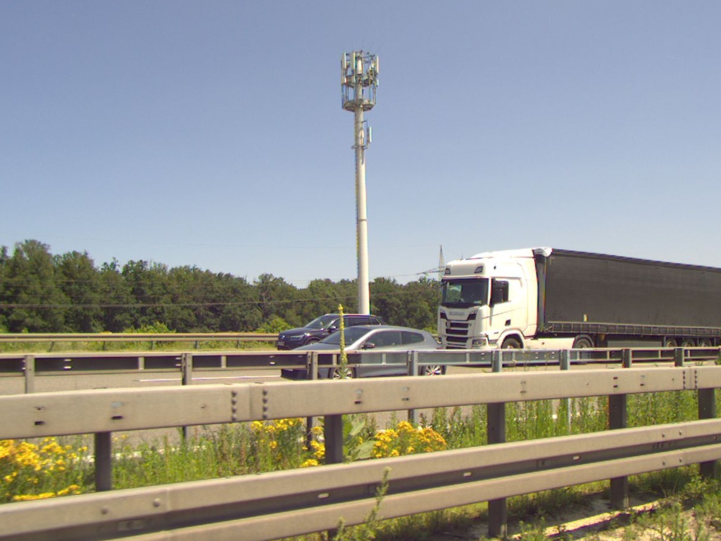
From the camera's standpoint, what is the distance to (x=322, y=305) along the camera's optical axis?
18.5ft

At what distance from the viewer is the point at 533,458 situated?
401 centimetres

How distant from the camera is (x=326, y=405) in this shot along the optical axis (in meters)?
3.38

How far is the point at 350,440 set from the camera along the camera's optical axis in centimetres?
596

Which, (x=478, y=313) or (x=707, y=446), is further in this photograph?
(x=478, y=313)

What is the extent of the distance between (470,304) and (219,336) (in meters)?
14.5

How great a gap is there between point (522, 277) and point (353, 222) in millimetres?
57635

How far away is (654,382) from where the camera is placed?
510cm

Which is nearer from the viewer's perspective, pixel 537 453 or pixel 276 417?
pixel 276 417

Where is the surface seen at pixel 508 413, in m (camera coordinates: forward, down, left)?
(7.05, 1.55, -1.66)

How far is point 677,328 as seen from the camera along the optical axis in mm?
27400

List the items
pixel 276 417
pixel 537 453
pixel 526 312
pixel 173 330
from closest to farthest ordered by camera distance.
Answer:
1. pixel 276 417
2. pixel 537 453
3. pixel 526 312
4. pixel 173 330

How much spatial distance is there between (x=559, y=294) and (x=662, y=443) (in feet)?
62.6

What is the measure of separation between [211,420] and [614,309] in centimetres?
2426

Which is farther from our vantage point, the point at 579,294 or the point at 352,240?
the point at 352,240

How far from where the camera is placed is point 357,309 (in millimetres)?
77993

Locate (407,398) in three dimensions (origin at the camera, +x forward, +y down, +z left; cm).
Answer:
(369, 73, -28)

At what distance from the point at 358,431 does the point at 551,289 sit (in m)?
18.3

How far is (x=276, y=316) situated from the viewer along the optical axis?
3719 cm

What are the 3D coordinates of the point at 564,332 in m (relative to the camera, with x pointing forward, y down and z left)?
(24.73, 2.34, -7.91)

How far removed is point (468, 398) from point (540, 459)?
62 centimetres

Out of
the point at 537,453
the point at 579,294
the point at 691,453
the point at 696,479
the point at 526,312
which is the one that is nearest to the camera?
the point at 537,453

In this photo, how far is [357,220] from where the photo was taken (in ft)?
259
